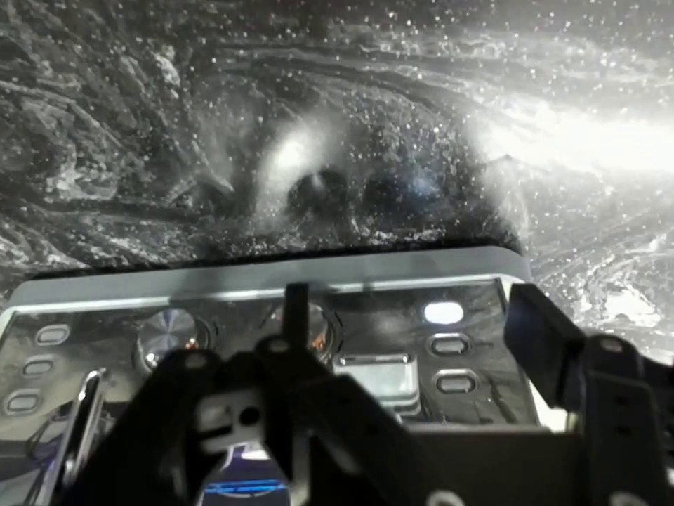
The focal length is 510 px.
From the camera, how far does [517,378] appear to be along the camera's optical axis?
0.676ft

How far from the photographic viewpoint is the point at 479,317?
226 millimetres

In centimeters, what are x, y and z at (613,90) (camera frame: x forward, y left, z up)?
(20.6, -10.7, 6.3)

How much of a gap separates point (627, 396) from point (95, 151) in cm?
21.2

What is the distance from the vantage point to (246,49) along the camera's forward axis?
189mm

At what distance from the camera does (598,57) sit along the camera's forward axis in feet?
0.646

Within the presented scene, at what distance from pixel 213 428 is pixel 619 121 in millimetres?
198

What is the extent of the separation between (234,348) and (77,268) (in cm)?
11.1

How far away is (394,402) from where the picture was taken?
7.73 inches

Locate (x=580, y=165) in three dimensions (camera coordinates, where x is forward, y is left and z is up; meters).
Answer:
(0.231, -0.106, 0.038)

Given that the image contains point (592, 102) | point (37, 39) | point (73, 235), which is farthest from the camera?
point (73, 235)

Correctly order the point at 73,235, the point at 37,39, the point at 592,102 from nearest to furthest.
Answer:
the point at 37,39 < the point at 592,102 < the point at 73,235

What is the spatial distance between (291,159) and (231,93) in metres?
0.038

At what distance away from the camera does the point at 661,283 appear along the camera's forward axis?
28.8 centimetres

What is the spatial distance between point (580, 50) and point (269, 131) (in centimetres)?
12.1

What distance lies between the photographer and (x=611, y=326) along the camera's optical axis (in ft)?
1.034

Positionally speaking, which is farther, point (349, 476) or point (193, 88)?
point (193, 88)

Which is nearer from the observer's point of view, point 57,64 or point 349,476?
point 349,476

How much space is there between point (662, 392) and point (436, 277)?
0.128 meters

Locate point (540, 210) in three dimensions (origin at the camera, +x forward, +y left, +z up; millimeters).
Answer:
(249, -96, 20)

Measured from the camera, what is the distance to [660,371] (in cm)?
12.4

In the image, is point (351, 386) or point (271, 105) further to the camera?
point (271, 105)

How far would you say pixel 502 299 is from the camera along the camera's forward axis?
23.0 cm
